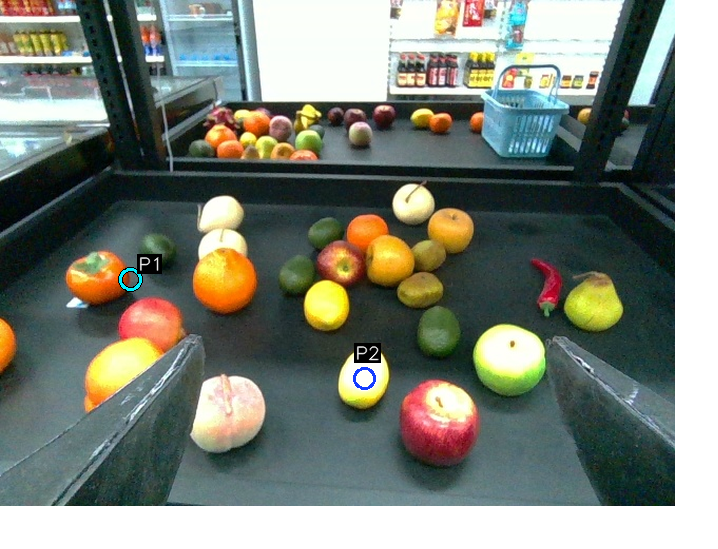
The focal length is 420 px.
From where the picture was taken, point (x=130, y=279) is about 75.1 centimeters away.
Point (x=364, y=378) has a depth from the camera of 50.5 centimeters.
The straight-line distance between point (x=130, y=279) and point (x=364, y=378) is 48.5 centimeters.
